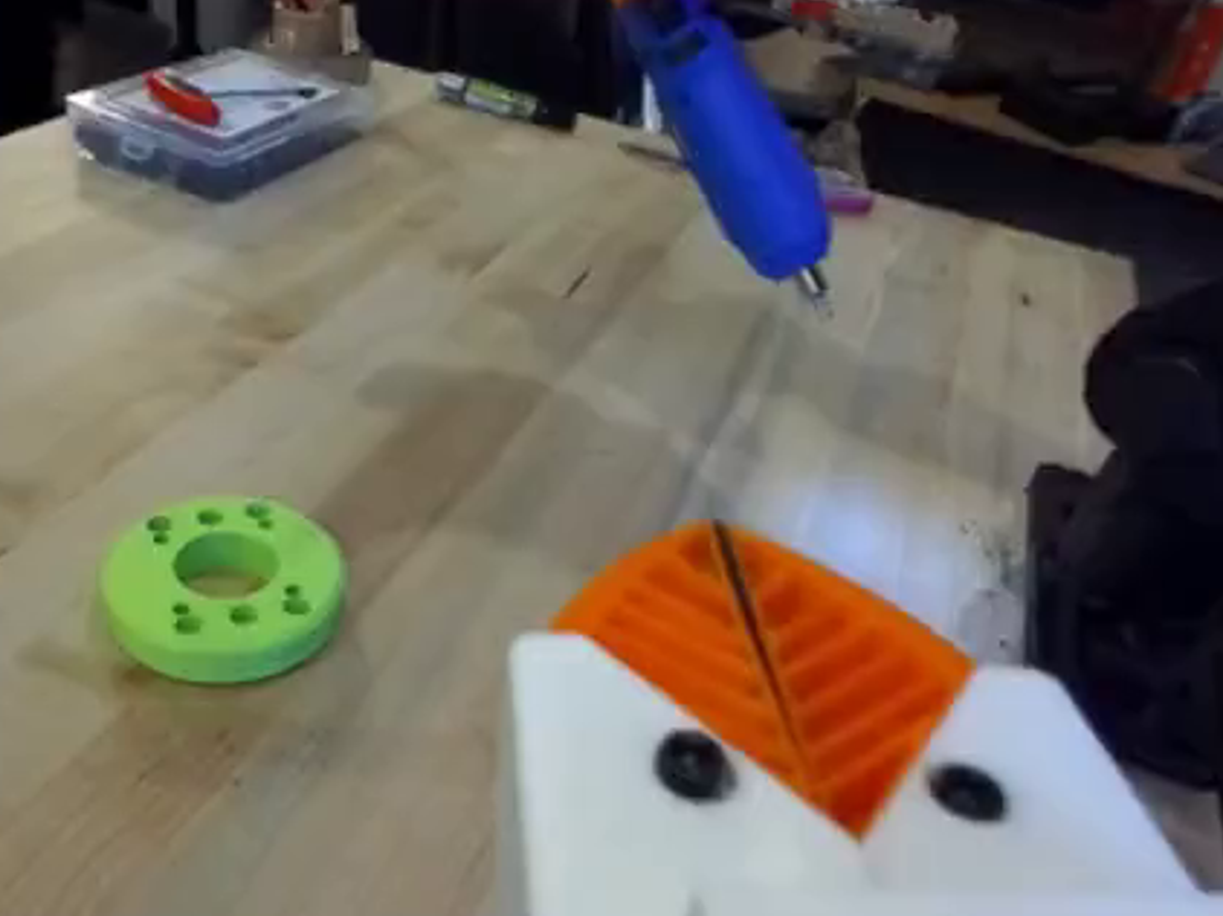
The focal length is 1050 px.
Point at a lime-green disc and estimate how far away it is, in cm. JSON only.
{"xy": [224, 569], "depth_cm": 41.3}
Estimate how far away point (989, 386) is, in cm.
63.0
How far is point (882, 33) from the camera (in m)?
1.876
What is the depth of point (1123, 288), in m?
0.781
